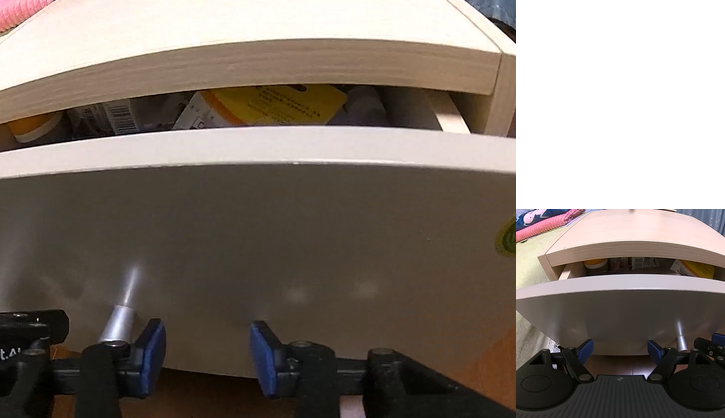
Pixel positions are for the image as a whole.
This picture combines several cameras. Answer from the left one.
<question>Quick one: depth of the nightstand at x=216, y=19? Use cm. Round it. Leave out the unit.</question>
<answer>18</answer>
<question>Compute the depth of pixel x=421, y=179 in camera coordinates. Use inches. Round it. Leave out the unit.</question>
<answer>3</answer>
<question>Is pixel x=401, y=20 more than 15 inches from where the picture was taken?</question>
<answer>no</answer>
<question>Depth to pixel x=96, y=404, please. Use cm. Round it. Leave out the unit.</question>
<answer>6</answer>
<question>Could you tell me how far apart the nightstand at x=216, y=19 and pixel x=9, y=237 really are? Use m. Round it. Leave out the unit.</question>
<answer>0.15</answer>
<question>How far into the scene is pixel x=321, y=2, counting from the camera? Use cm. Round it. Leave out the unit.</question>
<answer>18</answer>
